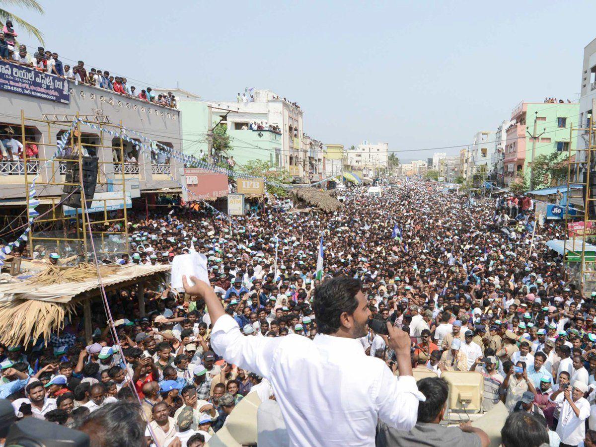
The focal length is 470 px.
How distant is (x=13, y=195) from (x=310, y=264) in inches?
324

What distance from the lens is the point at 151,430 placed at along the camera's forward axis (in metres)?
3.21

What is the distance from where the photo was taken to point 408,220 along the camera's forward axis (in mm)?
24312

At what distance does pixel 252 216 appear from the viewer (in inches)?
888

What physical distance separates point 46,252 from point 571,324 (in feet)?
34.0

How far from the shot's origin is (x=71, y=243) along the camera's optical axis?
10047 mm

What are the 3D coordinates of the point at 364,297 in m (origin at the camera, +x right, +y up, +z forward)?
(0.27, -0.29, 1.86)

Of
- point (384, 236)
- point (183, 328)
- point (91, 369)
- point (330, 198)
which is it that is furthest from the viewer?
point (330, 198)

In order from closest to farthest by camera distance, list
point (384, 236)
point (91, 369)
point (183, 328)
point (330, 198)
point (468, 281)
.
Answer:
point (91, 369)
point (183, 328)
point (468, 281)
point (384, 236)
point (330, 198)

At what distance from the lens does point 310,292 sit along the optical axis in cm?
984

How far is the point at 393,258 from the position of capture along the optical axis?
1367 centimetres

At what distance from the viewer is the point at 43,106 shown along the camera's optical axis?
14.5m

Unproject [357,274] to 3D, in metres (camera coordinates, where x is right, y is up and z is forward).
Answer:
(1.45, -1.23, 11.34)

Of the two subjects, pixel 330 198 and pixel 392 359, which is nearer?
pixel 392 359

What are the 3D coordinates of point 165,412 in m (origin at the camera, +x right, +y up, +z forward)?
(-1.18, -1.68, 4.17)

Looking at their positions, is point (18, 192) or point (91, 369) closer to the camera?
point (91, 369)

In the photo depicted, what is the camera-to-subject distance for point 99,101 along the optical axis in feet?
55.6

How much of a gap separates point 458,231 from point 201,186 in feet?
37.1

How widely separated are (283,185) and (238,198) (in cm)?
656

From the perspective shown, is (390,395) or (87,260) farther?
(87,260)

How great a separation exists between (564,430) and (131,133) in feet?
56.2

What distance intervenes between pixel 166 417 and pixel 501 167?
2137 inches

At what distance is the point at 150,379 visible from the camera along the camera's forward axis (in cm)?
549
